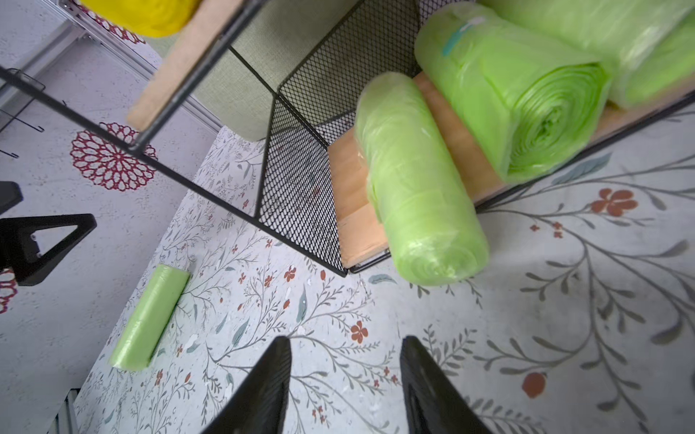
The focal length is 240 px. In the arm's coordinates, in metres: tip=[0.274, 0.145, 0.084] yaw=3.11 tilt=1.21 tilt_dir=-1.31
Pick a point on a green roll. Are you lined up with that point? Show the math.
Green roll: pixel (416, 192)
Spot straight below the gripper: (426, 371)
Offset right in the picture ≈ 0.036 m (measured parallel to the ground, though from here the point appears left of the landing spot)
Offset up in the picture ≈ 0.065 m
Picture right, in the arm's axes = (cos(yaw), sin(yaw)) = (cos(3.11), sin(3.11)) = (-1.000, 0.032)
Picture up, in the arm's axes = (-sin(yaw), cos(yaw)) = (-0.032, -1.000)
Move = offset right * picture right + offset up * picture up = 0.036 * (-1.000, 0.032) + 0.065 * (-0.032, -1.000) = (-0.038, -0.064) m
Goal = tip + move = (0.274, 0.145) + (-0.038, -0.064) = (0.236, 0.081) m
Distance to move = sqrt((-0.038)^2 + (-0.064)^2) = 0.074 m
Lined up (within 0.02 m)? 0.074 >= 0.02, so no
